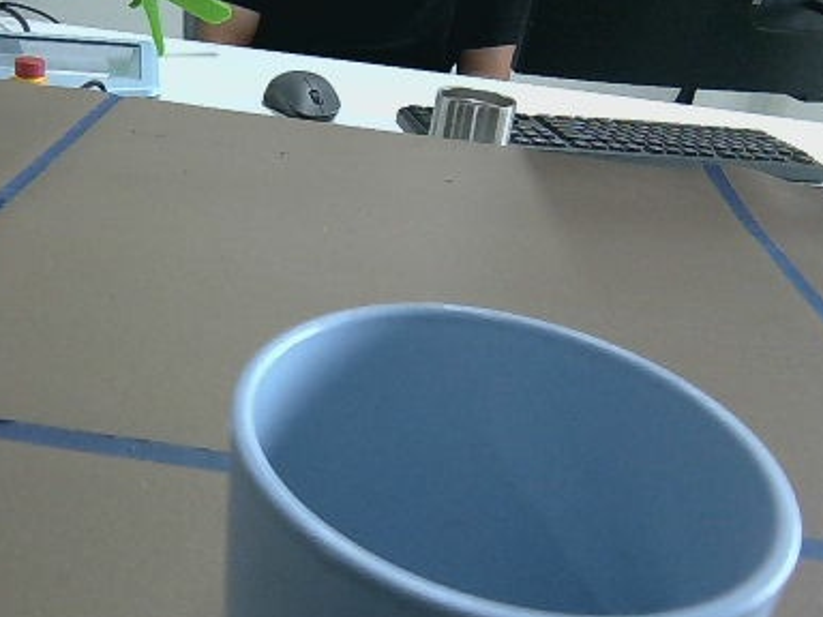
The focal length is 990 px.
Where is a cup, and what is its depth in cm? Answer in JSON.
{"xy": [515, 551], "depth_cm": 18.4}
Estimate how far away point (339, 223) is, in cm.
50.8
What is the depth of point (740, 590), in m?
0.12
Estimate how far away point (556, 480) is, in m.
0.18
